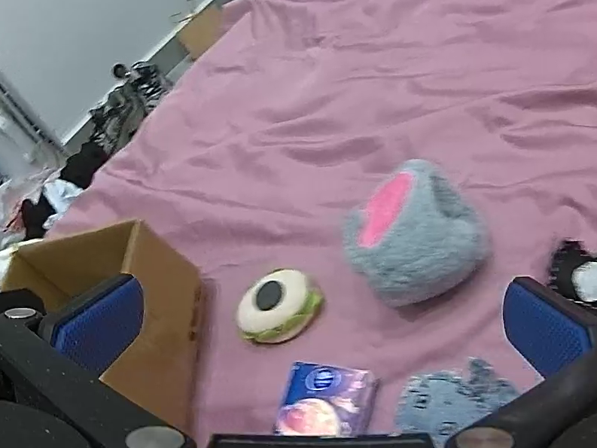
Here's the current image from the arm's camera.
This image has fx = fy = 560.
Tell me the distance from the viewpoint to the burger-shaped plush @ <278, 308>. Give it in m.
I'd estimate 0.377 m.
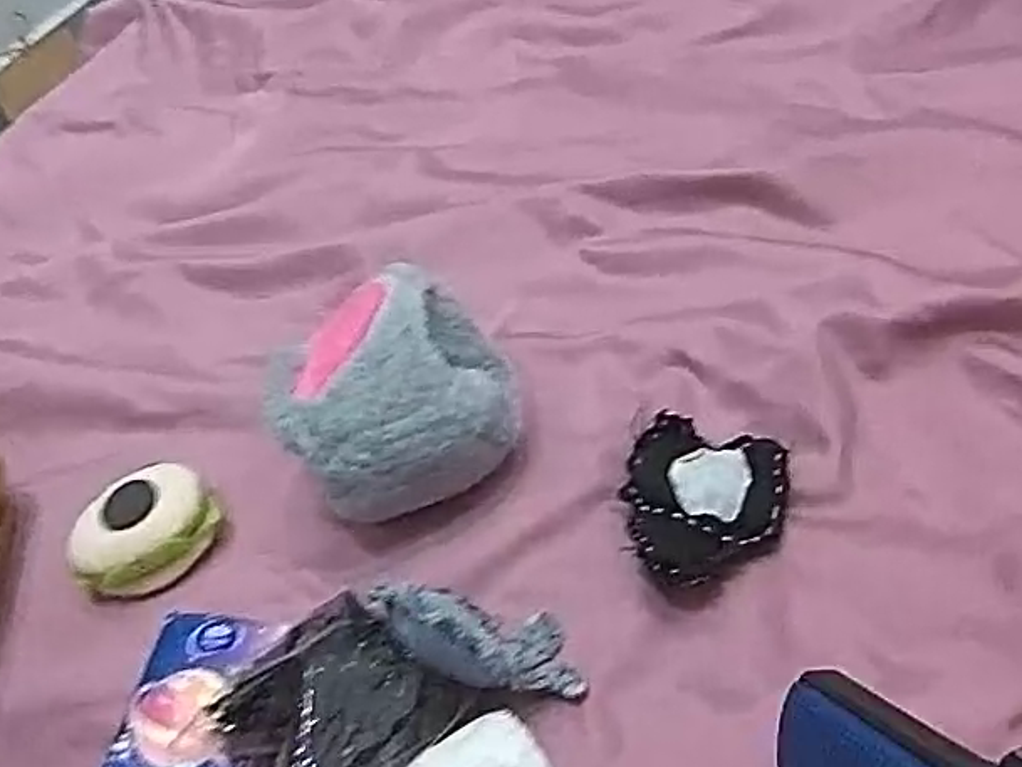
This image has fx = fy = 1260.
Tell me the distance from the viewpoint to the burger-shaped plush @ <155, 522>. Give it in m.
I'd estimate 0.466 m.
